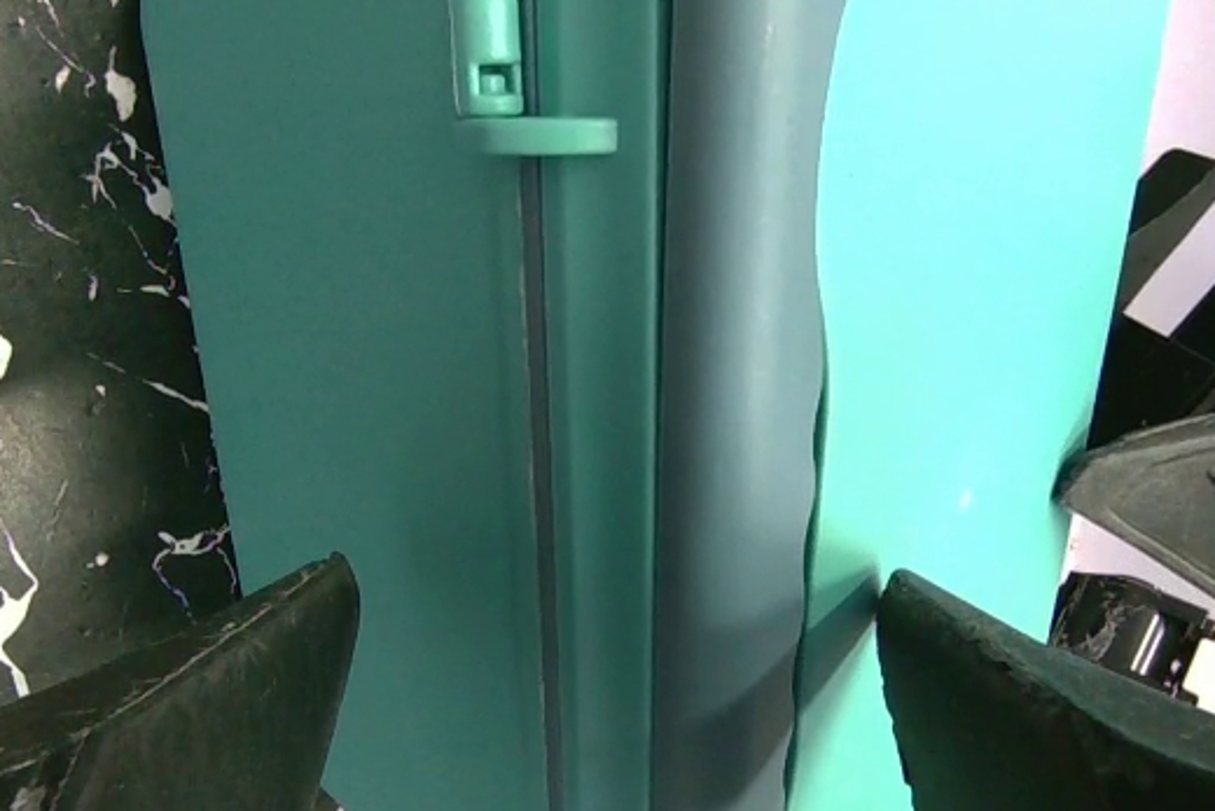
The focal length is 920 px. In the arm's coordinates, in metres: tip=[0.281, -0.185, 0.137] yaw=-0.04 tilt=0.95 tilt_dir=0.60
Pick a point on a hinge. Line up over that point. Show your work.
Hinge: pixel (503, 75)
Going straight down, the gripper lands at: (609, 582)
Gap right in the image: about -0.026 m
Gap up in the image: about 0.076 m
Image right, in the arm's axes = (cos(yaw), sin(yaw)) = (cos(-0.04), sin(-0.04)) = (0.999, -0.040)
Image up, in the arm's axes = (-sin(yaw), cos(yaw)) = (0.040, 0.999)
Move = gap right * image right + gap up * image up = -0.026 * (0.999, -0.040) + 0.076 * (0.040, 0.999) = (-0.023, 0.077) m
Target = tip + move = (0.281, -0.185) + (-0.023, 0.077) = (0.258, -0.108) m
Distance to move = sqrt((-0.023)^2 + 0.077^2) = 0.080 m
Lined up already (within 0.02 m)? 0.080 >= 0.02, so no
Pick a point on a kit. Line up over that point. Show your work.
Kit: pixel (360, 368)
Going straight down, the gripper lands at: (609, 582)
Gap right in the image: about -0.020 m
Gap up in the image: about 0.034 m
Image right, in the arm's axes = (cos(yaw), sin(yaw)) = (cos(-0.04), sin(-0.04)) = (0.999, -0.040)
Image up, in the arm's axes = (-sin(yaw), cos(yaw)) = (0.040, 0.999)
Move = gap right * image right + gap up * image up = -0.020 * (0.999, -0.040) + 0.034 * (0.040, 0.999) = (-0.019, 0.035) m
Target = tip + move = (0.281, -0.185) + (-0.019, 0.035) = (0.262, -0.150) m
Distance to move = sqrt((-0.019)^2 + 0.035^2) = 0.040 m
Lined up already (within 0.02 m)? 0.040 >= 0.02, so no
